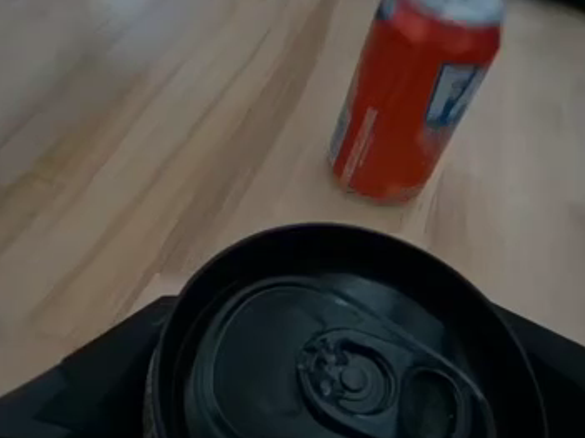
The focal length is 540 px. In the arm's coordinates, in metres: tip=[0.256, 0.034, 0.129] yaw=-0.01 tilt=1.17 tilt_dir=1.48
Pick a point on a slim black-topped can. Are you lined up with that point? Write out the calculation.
Slim black-topped can: pixel (345, 385)
Going straight down, the gripper lands at: (320, 325)
Gap right in the image ≈ -0.003 m
Gap up in the image ≈ -0.026 m
Image right, in the arm's axes = (cos(yaw), sin(yaw)) = (cos(-0.01), sin(-0.01)) = (1.000, -0.010)
Image up, in the arm's axes = (-sin(yaw), cos(yaw)) = (0.010, 1.000)
Move = gap right × image right + gap up × image up = -0.003 × (1.000, -0.010) + (-0.026) × (0.010, 1.000) = (-0.003, -0.026) m
New position = tip + move = (0.256, 0.034) + (-0.003, -0.026) = (0.253, 0.008) m
Length of the move = √((-0.003)² + (-0.026)²) = 0.026 m
Lined up (within 0.02 m)? 0.026 ≥ 0.02, so no
